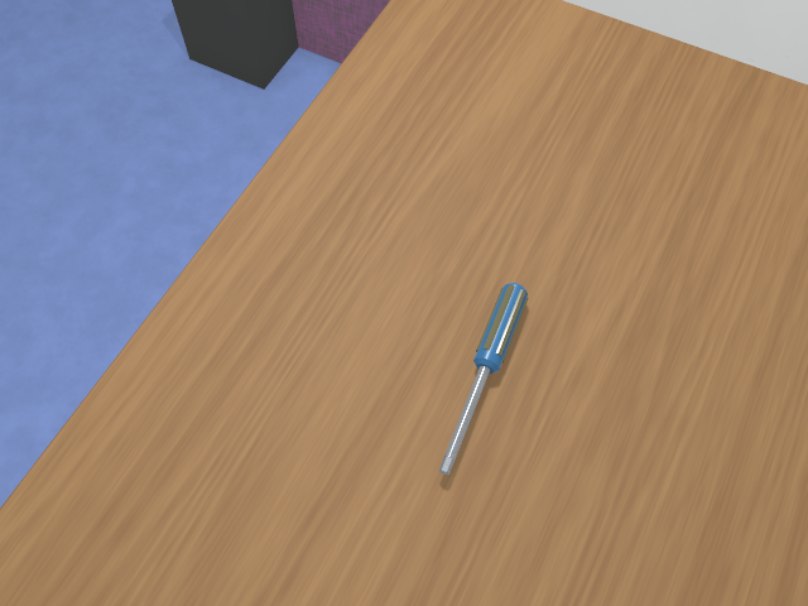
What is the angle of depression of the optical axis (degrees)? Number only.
61

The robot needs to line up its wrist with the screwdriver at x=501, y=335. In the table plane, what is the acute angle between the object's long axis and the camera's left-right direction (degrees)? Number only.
68

